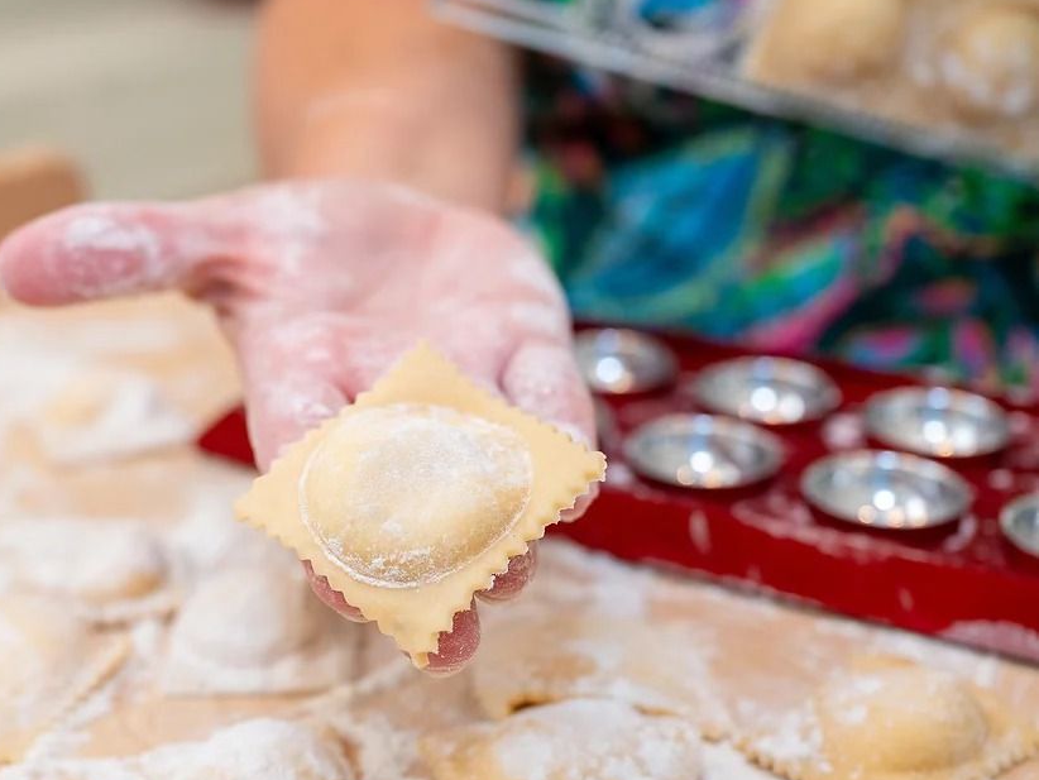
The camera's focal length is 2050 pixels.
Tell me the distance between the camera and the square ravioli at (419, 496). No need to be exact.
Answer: 415 millimetres.
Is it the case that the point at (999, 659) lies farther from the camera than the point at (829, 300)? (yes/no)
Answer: No.
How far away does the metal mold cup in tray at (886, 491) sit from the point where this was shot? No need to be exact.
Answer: 515 millimetres.
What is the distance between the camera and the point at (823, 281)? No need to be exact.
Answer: 581 millimetres.
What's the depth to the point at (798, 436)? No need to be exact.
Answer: 541 millimetres.
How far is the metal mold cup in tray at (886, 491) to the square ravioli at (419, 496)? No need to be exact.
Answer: 155 millimetres.
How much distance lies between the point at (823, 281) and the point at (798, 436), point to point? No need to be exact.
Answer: 62 millimetres.
